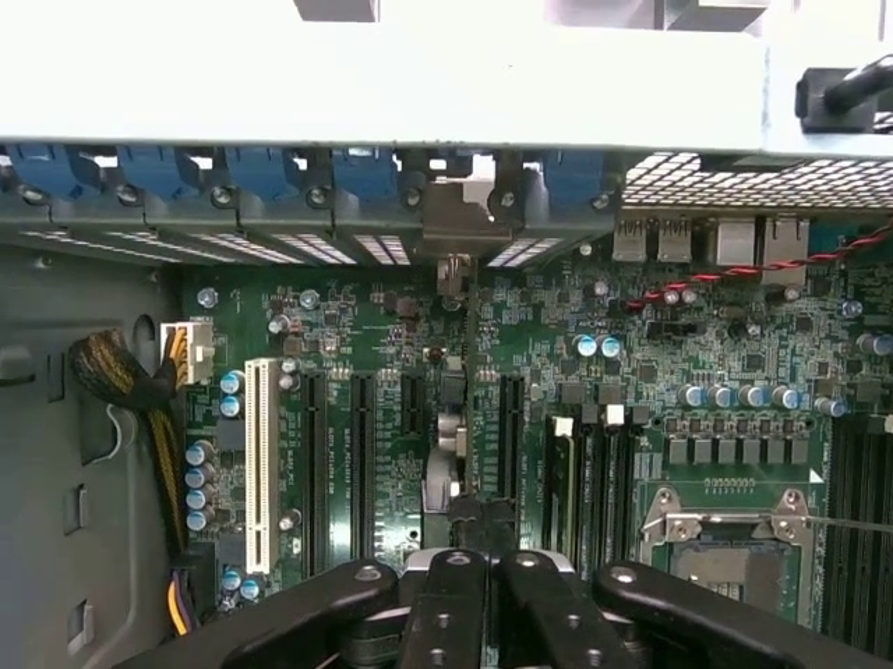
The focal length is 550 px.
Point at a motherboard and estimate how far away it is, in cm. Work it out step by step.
Pixel: (652, 431)
Endpoints: (186, 421), (830, 441)
Size in pixels = sqrt((830 - 186)**2 + (441 - 421)**2) = 644 px
Real size ~ 27.2 cm
Distance from the camera = focal length * real size / size in pixels = 550 * 27.2 / 644 = 23.2 cm
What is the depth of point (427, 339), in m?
0.227
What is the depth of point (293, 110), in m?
0.076
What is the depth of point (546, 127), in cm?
7.7
